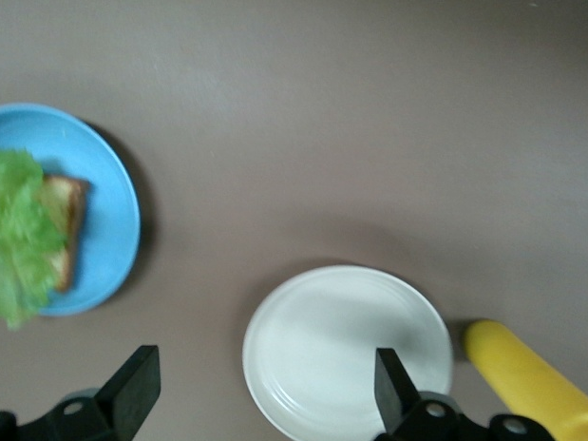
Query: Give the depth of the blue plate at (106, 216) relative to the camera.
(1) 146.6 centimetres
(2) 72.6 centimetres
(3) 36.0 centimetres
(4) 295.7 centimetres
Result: 3
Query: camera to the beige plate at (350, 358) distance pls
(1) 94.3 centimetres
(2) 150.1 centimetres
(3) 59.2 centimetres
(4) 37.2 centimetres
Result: 4
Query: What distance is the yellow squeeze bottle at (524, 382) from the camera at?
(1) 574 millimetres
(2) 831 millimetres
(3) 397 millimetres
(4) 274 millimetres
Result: 4
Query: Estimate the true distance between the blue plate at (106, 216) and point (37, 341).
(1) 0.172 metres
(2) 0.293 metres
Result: 1
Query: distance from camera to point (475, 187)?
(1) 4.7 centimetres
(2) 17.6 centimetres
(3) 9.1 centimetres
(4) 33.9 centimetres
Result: 4
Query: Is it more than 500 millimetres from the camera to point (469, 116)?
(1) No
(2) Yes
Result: 1
